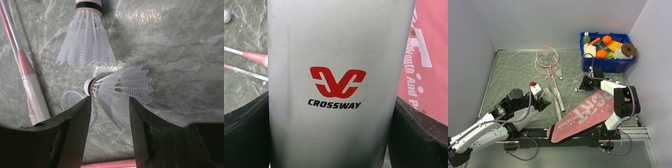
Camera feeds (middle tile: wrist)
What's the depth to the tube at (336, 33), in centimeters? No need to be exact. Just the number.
8
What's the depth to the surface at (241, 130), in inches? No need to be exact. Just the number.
3
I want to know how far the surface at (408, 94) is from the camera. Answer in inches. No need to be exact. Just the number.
14
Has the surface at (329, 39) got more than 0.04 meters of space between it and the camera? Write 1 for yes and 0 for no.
1
